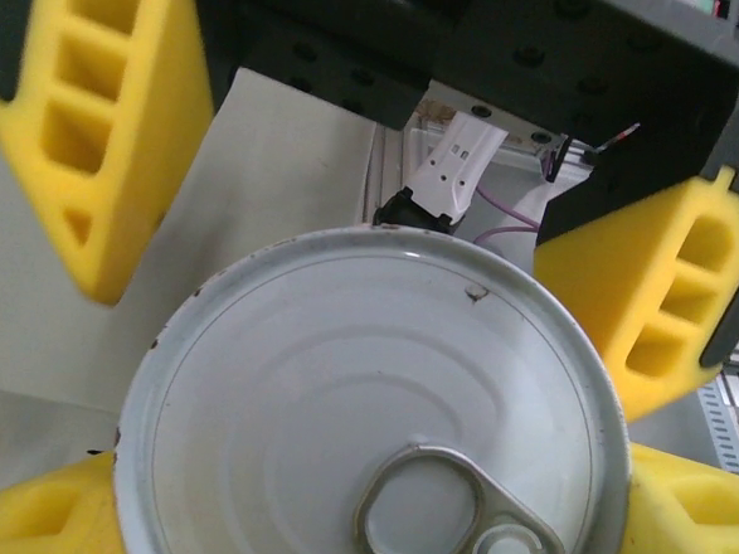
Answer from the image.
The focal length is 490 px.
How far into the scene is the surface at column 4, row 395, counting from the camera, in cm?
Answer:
Somewhere near 14.3 centimeters.
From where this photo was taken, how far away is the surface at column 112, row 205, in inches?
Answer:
It's roughly 3.3 inches from the lens.
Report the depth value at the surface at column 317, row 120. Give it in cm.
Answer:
Depth: 23.2 centimeters.
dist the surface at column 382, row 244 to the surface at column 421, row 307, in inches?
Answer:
Roughly 0.4 inches.
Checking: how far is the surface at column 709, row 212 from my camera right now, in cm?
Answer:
The depth is 9.4 centimeters.
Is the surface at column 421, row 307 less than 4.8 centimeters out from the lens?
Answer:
no
